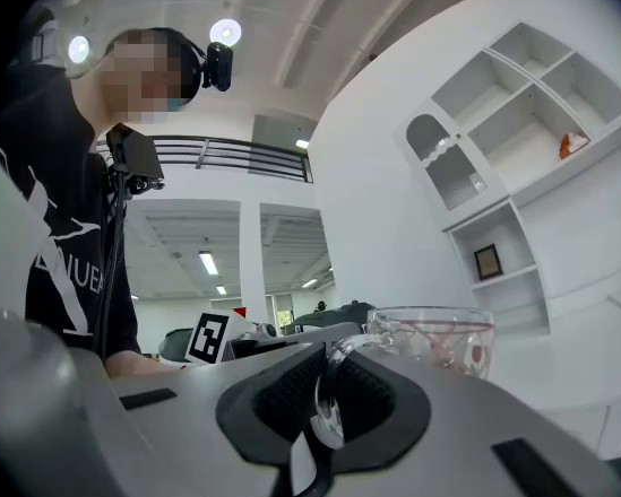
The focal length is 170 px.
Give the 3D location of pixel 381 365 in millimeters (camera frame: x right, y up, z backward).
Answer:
(34, -57, -68)

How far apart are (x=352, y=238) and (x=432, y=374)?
157.6 cm

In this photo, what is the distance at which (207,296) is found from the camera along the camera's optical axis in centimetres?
477.6

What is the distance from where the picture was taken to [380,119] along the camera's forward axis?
3.803ft

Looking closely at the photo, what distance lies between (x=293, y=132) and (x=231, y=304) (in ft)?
15.678

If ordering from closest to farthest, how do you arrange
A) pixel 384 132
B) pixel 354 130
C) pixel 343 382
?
pixel 343 382 → pixel 384 132 → pixel 354 130

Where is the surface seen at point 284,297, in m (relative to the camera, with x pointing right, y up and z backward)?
(-0.725, -1.337, -4.550)

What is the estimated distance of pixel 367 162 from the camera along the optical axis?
4.492 feet

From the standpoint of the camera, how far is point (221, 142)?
2.249 m

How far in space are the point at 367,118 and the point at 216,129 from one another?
239.1 cm

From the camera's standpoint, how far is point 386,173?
1.167 m

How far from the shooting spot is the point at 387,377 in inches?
2.29

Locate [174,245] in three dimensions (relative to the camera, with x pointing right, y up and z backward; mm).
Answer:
(-2362, 79, -2607)

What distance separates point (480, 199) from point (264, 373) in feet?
2.525

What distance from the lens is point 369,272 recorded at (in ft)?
4.465

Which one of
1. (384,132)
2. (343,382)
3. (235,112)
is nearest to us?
(343,382)

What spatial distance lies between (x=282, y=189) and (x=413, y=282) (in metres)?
1.806

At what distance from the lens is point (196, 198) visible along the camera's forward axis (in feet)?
5.314

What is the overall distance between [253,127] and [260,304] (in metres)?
2.920

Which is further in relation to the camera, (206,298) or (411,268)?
(206,298)

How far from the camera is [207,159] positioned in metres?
2.101

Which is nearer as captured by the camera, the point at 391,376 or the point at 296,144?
the point at 391,376

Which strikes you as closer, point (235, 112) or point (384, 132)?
point (384, 132)
